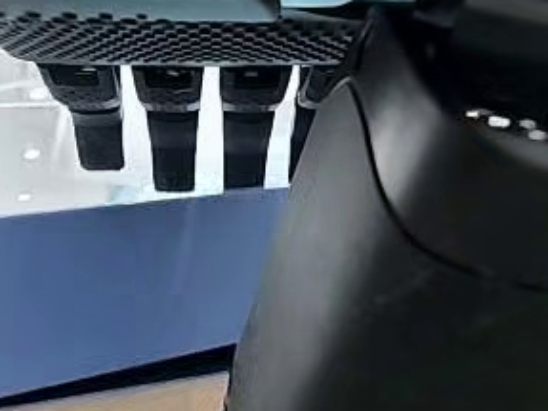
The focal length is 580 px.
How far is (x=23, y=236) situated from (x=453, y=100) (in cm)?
8.5

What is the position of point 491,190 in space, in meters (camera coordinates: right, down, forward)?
(0.021, -0.002, 0.058)

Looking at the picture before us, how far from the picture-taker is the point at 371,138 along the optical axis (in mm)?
62

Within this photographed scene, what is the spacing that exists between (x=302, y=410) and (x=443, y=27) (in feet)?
0.154

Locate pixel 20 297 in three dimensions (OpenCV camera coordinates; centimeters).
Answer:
(-4.8, 1.7, 10.8)

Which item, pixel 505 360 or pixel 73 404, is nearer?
pixel 505 360

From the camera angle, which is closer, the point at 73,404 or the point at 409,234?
the point at 409,234

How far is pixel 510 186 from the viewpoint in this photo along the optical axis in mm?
57

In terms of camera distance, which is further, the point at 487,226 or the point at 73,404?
the point at 73,404

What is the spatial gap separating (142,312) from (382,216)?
0.226ft

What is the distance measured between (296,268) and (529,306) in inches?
0.99

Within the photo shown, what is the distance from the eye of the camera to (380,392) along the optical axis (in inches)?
2.63

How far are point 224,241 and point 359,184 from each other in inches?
2.41

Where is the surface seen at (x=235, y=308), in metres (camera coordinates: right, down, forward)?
(-0.008, 0.021, 0.119)

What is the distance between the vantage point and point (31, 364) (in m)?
0.107

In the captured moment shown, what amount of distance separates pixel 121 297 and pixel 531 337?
0.078 meters

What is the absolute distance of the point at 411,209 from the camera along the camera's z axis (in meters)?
0.060

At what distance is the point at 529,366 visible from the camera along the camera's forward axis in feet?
0.213

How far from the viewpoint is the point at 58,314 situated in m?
0.110

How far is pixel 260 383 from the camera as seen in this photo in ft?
0.256

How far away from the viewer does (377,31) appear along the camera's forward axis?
0.207 ft
